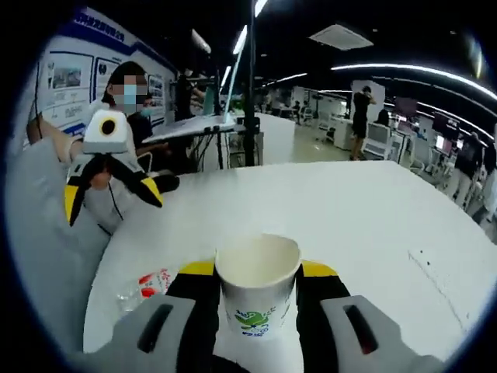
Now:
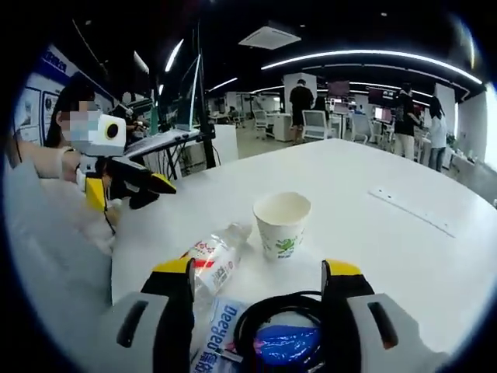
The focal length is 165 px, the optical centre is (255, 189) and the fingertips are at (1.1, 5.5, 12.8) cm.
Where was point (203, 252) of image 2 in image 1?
[160, 285]
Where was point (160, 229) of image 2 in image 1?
[159, 229]
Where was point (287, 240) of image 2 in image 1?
[254, 313]
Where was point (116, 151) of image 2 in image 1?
[115, 148]
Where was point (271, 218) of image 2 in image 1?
[233, 273]
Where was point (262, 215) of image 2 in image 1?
[222, 267]
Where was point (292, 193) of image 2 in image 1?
[282, 239]
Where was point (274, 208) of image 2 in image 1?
[246, 258]
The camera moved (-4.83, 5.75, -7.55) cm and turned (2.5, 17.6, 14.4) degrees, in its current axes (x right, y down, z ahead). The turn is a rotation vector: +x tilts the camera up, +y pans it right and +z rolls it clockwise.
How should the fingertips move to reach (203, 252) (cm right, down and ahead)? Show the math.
Match in image 1: (160, 285)
Lens distortion: too large to triangulate
Depth by eye ≈ 16.7 cm
Right of the camera ≈ -5.8 cm
Down from the camera ≈ 7.0 cm
Offset = (right, down, depth) - fingertips = (-5.8, 7.0, 16.7) - (1.1, 5.5, 12.8) = (-6.9, 1.5, 3.9) cm
Between the fingers? no
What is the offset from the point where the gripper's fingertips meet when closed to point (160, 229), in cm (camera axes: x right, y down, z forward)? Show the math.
Match in image 1: (159, 229)
Lens distortion: significant, but it mostly cancels in the depth
Corrected for the turn = (159, 229) rotated by (-2.5, -17.6, -14.4) degrees = (91, 286)
Parallax in x = 91 - 160 = -69 px
Pixels from centre = 91 - 255 = -164 px
Depth = (focal length × move right - pixels from centre × move ahead) / parallax = (165 × (-4.83) - (-164) × (-7.55)) / (-69) = (-796.95 - 1238.2) / (-69) = -2035.15 / (-69) = 29.5 cm
Right of the camera ≈ -19.8 cm
Down from the camera ≈ 8.3 cm
Offset = (right, down, depth) - fingertips = (-19.8, 8.3, 29.5) - (1.1, 5.5, 12.8) = (-20.9, 2.8, 16.7) cm
Between the fingers? no
